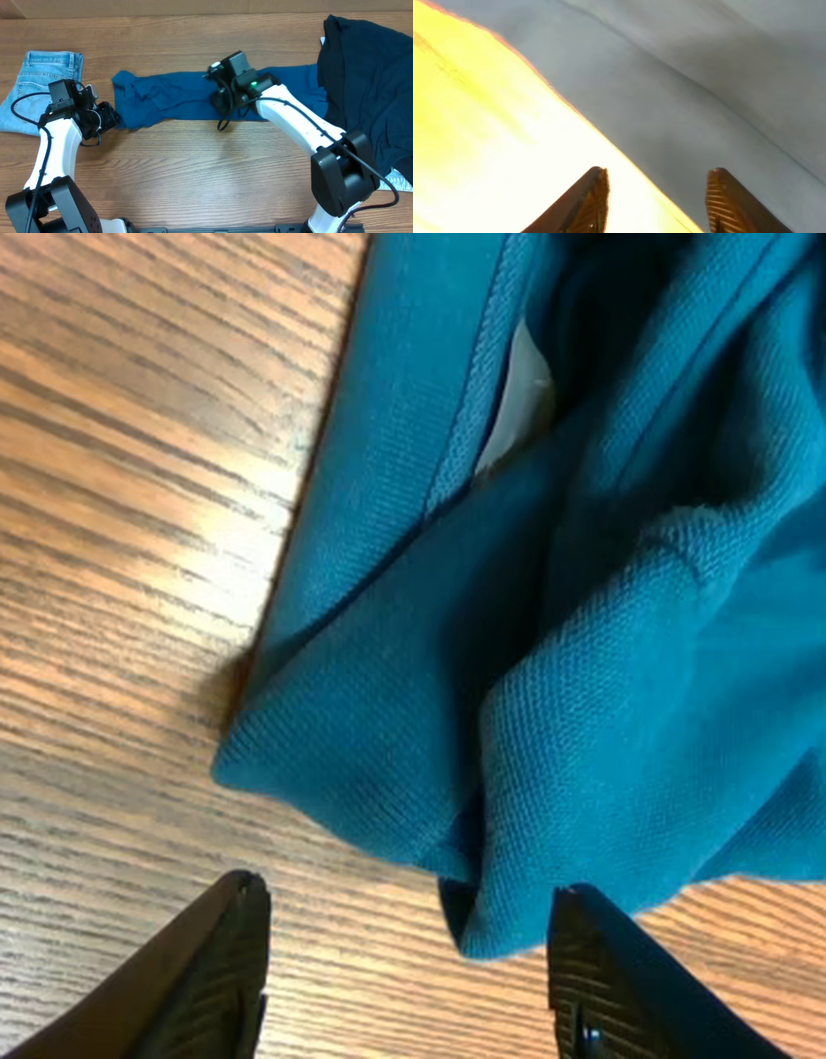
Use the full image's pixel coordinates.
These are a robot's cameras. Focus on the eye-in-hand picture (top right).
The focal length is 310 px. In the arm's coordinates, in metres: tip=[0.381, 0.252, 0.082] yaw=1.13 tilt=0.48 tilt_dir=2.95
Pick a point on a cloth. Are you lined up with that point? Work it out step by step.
Cloth: pixel (735, 26)
Going straight down, the gripper lands at: (676, 135)
Gap right in the picture ≈ 0.035 m
Gap up in the picture ≈ 0.065 m
Picture right, in the arm's axes = (cos(yaw), sin(yaw)) = (cos(1.13), sin(1.13)) = (0.427, 0.904)
Picture up, in the arm's axes = (-sin(yaw), cos(yaw)) = (-0.904, 0.427)
Move = gap right * picture right + gap up * picture up = 0.035 * (0.427, 0.904) + 0.065 * (-0.904, 0.427) = (-0.044, 0.059) m
Target = tip + move = (0.381, 0.252) + (-0.044, 0.059) = (0.337, 0.311) m
Length of the move = sqrt((-0.044)^2 + 0.059^2) = 0.074 m
Lined up (within 0.02 m)? 0.074 >= 0.02, so no
